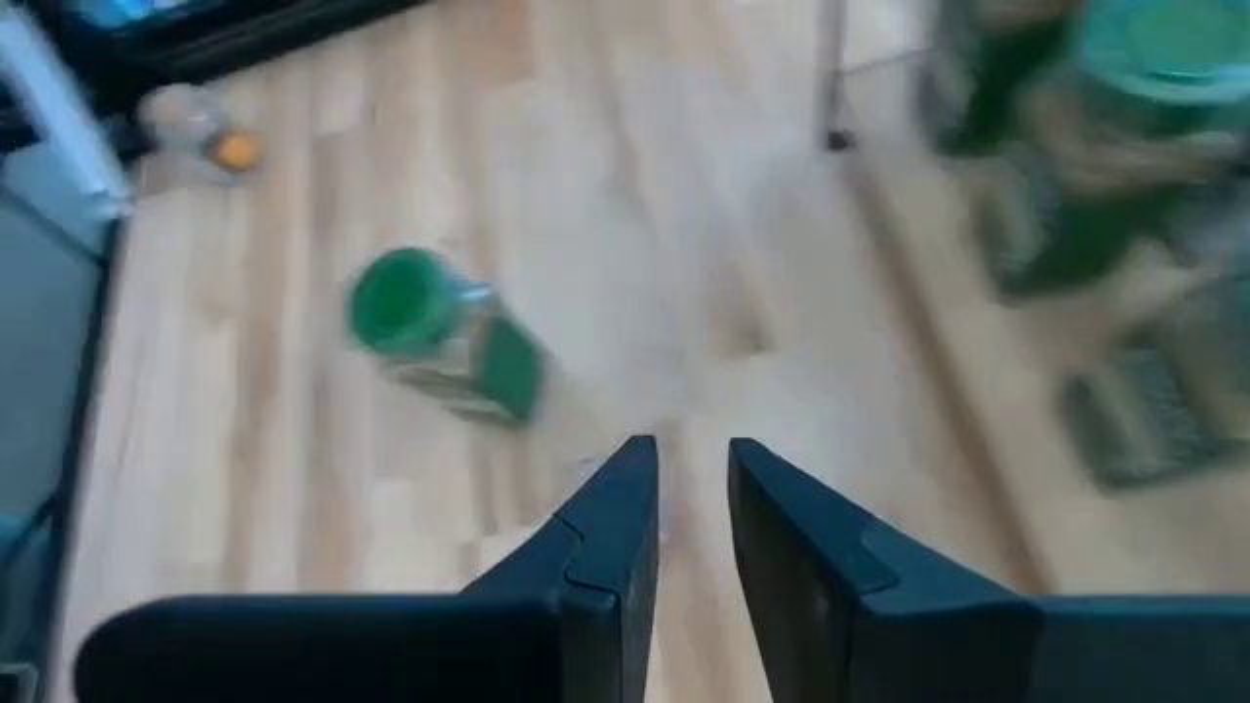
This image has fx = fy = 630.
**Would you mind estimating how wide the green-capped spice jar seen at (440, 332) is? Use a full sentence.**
Measured across, the green-capped spice jar seen at (440, 332) comes to 5.0 centimetres.

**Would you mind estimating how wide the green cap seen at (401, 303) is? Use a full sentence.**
Measured across, the green cap seen at (401, 303) comes to 4.3 centimetres.

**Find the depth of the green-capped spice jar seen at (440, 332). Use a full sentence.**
Along the camera's viewing axis, the green-capped spice jar seen at (440, 332) is 23.3 centimetres out.

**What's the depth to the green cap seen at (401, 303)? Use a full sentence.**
The green cap seen at (401, 303) lies at roughly 23.6 centimetres from the camera.

